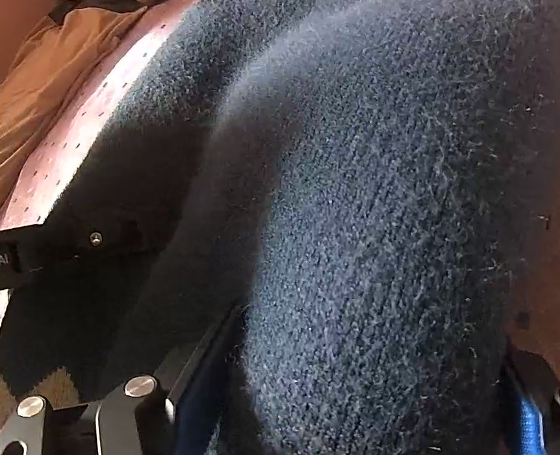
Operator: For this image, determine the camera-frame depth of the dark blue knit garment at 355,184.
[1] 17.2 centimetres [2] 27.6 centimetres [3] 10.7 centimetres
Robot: [3]
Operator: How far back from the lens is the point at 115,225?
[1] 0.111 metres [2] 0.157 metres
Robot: [2]
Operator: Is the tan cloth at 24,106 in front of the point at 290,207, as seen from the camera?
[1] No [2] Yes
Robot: [1]
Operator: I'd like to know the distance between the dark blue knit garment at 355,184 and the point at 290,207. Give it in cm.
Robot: 2.3 centimetres
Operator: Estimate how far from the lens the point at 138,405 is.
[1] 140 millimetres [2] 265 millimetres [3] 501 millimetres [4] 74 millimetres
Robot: [4]
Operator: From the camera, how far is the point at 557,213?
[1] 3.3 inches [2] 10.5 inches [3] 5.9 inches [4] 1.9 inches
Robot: [3]
